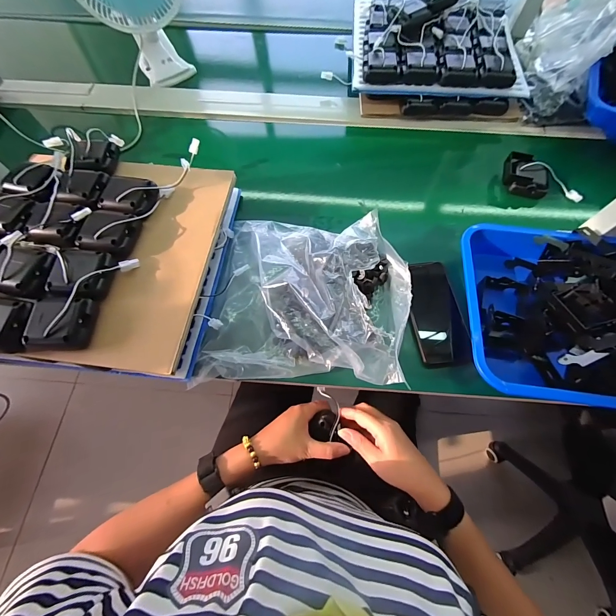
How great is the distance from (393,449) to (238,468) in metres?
0.20

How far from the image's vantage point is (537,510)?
95.5cm

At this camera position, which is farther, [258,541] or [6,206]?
[6,206]

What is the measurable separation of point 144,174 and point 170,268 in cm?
20.2

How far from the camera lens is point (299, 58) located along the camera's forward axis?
7.130ft

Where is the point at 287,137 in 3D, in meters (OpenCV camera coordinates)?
(-0.052, -0.420, 0.747)

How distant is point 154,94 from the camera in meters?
0.66

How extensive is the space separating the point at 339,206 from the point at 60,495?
4.507 ft

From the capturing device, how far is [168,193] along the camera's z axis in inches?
18.75

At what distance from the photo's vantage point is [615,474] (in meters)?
0.57

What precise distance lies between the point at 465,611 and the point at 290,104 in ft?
2.85

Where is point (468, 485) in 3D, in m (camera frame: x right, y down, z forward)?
(0.557, 0.615, 1.053)

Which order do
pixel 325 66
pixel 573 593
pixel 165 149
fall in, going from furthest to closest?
pixel 325 66, pixel 573 593, pixel 165 149

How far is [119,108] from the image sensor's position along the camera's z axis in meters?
0.66

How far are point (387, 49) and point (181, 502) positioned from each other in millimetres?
849

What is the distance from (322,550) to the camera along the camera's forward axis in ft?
0.80

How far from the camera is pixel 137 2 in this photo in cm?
57.1

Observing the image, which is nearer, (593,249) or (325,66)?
(593,249)

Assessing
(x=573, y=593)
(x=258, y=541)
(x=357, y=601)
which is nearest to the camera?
(x=357, y=601)

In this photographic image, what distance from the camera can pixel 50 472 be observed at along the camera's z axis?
1089 mm

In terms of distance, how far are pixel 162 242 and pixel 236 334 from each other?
0.560ft

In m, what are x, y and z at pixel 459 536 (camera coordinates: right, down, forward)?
(0.173, 0.261, 0.347)

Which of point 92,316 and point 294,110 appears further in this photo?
point 294,110
